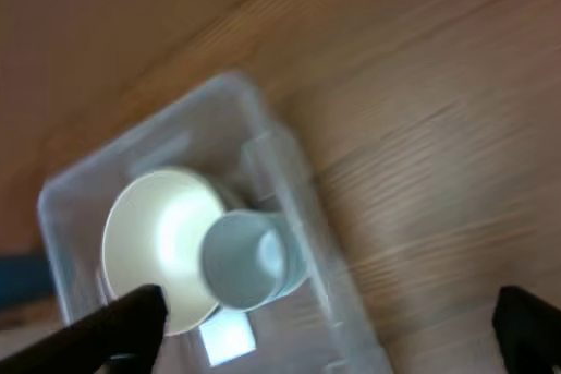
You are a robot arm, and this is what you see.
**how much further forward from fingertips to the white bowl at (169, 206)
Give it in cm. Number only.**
30.4

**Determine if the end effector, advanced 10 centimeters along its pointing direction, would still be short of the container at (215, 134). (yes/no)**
Yes

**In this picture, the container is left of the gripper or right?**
left

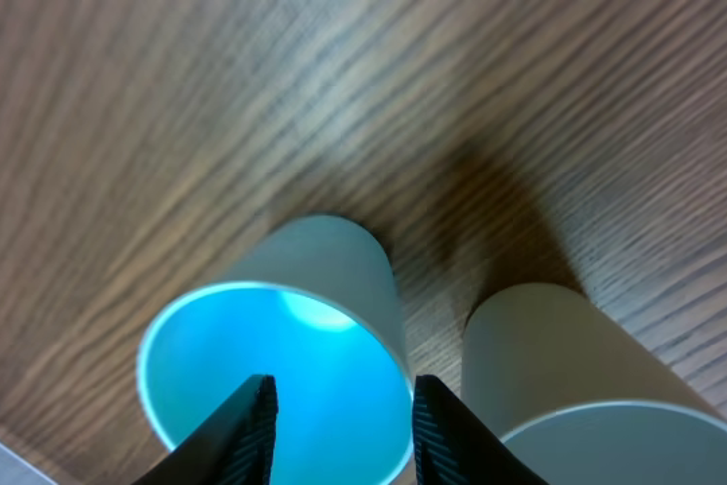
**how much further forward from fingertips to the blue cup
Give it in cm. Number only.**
9.4

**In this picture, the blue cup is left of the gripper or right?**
left

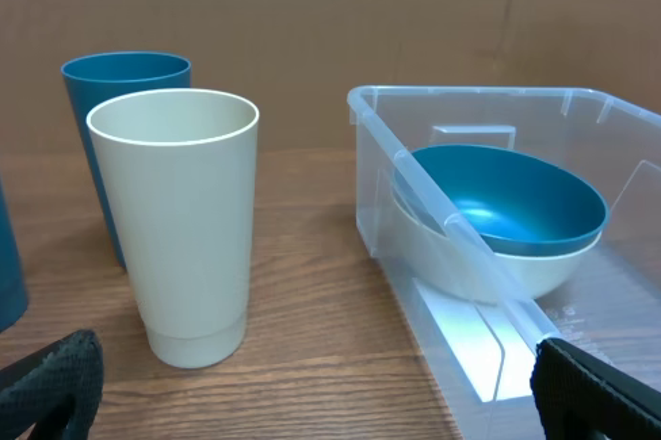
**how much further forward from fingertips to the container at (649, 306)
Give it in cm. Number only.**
21.9

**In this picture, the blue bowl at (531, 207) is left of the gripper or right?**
right

